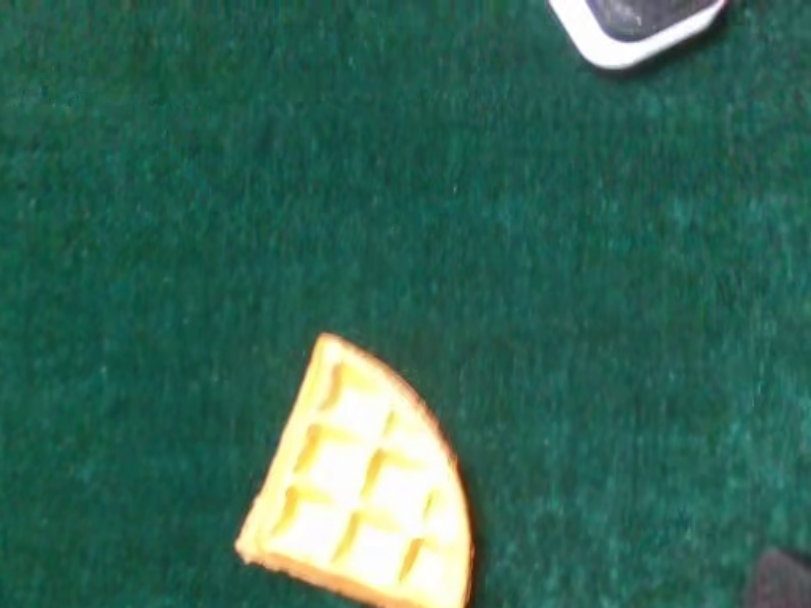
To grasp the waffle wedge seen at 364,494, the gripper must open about 7 cm.
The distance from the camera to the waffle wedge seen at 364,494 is 33 cm.
